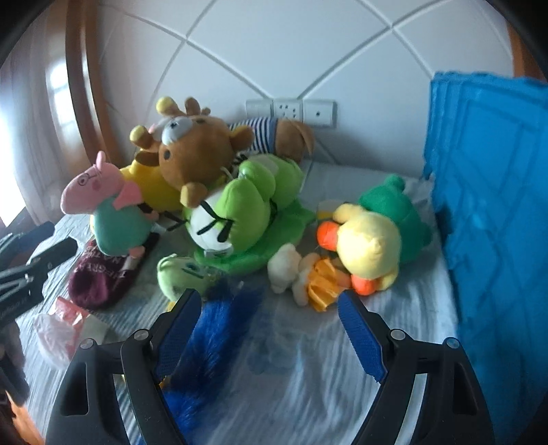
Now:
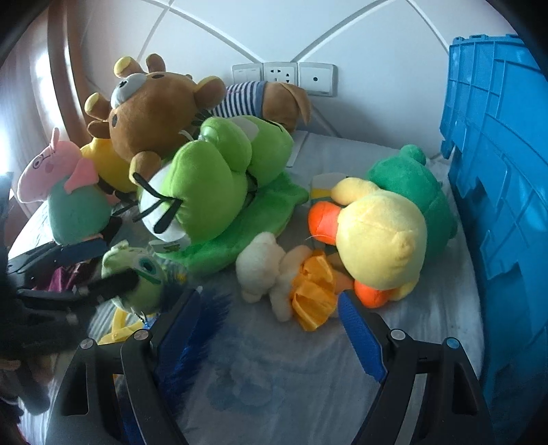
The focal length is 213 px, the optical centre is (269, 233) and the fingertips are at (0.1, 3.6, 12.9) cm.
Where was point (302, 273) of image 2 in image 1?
[314, 270]
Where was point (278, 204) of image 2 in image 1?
[294, 224]
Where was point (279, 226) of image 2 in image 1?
[296, 239]
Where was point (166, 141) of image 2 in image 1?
[211, 175]
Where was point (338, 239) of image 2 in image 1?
[338, 247]
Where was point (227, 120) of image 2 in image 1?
[257, 161]
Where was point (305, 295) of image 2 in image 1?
[317, 285]
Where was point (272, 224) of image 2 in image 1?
[291, 238]
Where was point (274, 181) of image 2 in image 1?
[289, 205]
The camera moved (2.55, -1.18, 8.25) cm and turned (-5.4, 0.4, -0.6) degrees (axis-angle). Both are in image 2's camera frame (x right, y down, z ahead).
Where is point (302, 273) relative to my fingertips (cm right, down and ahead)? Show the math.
In image 1: (314, 270)
Lens distortion: small
With the camera's turn undone = (314, 270) rotated by (5.4, -0.4, 0.6) degrees = (312, 250)
Disparity in y = 250 − 273 = -23 px
Pixels from centre = 250 − 233 = 17 px
Depth = (focal length × move down − pixels from centre × move ahead) ÷ disparity = (213 × (-1.18) − 17 × 8.25) ÷ (-23) = (-251.34 − 140.25) ÷ (-23) = -391.59 ÷ (-23) = 17.0 cm
Right of the camera = (x − centre x) × depth ÷ focal length = (302 − 269) × 17.0 ÷ 213 = 2.6 cm
Down from the camera = (y − centre y) × depth ÷ focal length = (273 − 233) × 17.0 ÷ 213 = 3.2 cm
Offset = (right, down, depth) − fingertips = (2.6, 3.2, 17.0) − (0.1, 3.6, 12.9) = (2.5, -0.4, 4.1) cm
Would closing now pinch that exact spot? no
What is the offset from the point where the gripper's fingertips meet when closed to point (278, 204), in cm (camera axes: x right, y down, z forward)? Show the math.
In image 1: (294, 224)
Lens distortion: small
With the camera's turn undone = (294, 224) rotated by (5.4, -0.4, 0.6) degrees = (293, 204)
Disparity in x = 293 − 278 = 15 px
Pixels from centre = 293 − 269 = 24 px
Depth = (focal length × move right − pixels from centre × move ahead) ÷ disparity = (213 × 2.55 − 24 × 8.25) ÷ 15 = (543.15 − 198) ÷ 15 = 345.15 ÷ 15 = 23.0 cm
Right of the camera = (x − centre x) × depth ÷ focal length = (278 − 269) × 23.0 ÷ 213 = 1.0 cm
Down from the camera = (y − centre y) × depth ÷ focal length = (204 − 233) × 23.0 ÷ 213 = -3.1 cm
Offset = (right, down, depth) − fingertips = (1.0, -3.1, 23.0) − (0.1, 3.6, 12.9) = (0.9, -6.7, 10.1) cm
Would closing now pinch that exact spot? no
